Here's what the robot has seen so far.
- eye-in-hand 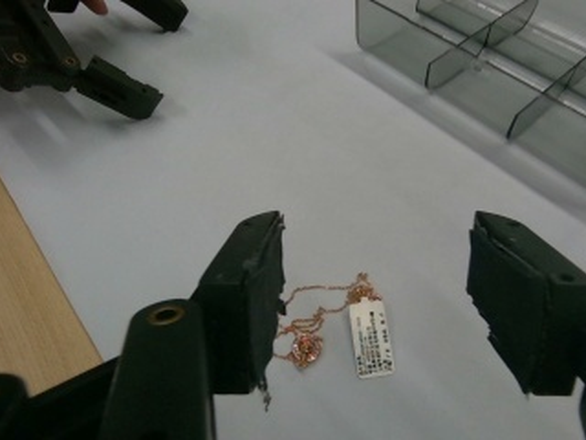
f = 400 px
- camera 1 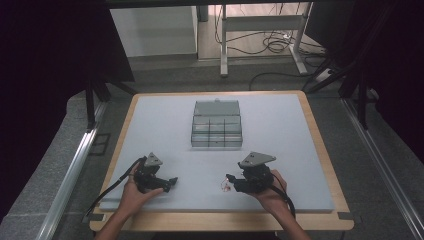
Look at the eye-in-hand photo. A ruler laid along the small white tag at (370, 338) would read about 0.03 m.
